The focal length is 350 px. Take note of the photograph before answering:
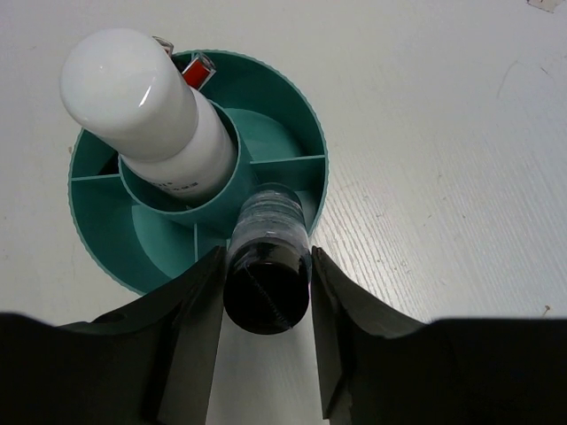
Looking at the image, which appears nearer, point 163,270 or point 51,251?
point 163,270

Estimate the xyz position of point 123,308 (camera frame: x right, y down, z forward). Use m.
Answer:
(-0.039, 0.022, 0.084)

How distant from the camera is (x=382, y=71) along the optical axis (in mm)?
297

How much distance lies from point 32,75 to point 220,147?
291 mm

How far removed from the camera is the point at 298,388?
0.256 meters

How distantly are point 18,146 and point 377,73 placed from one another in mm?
326

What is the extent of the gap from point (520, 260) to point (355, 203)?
0.430 ft

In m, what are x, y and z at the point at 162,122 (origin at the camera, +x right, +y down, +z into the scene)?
(-0.039, -0.031, 0.111)

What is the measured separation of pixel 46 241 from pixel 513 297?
0.375m

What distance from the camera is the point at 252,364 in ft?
0.856

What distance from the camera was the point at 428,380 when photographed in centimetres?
3.9

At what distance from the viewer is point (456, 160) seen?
10.94 inches

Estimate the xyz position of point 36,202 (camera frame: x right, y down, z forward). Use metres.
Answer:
(-0.214, -0.013, 0.297)

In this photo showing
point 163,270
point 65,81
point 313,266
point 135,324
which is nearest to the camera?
point 135,324

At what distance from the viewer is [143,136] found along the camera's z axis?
110 mm

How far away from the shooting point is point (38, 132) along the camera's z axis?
30.9 centimetres

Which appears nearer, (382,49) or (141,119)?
(141,119)

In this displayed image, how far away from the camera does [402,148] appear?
0.283m

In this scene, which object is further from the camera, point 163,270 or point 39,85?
point 39,85

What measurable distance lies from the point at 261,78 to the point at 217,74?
0.030m

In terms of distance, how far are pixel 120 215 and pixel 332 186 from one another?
0.525 feet

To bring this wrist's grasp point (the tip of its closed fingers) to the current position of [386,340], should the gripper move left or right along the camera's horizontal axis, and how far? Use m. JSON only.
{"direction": "right", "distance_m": 0.019}

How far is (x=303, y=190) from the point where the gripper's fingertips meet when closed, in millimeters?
95

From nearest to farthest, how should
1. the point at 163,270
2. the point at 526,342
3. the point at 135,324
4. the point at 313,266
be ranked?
the point at 526,342, the point at 135,324, the point at 313,266, the point at 163,270

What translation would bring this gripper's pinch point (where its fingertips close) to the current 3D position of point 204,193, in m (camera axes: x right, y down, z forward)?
(-0.031, -0.028, 0.015)

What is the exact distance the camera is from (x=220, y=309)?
13.1 centimetres

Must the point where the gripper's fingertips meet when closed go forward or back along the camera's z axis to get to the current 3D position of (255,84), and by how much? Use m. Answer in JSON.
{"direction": "forward", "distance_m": 0.074}
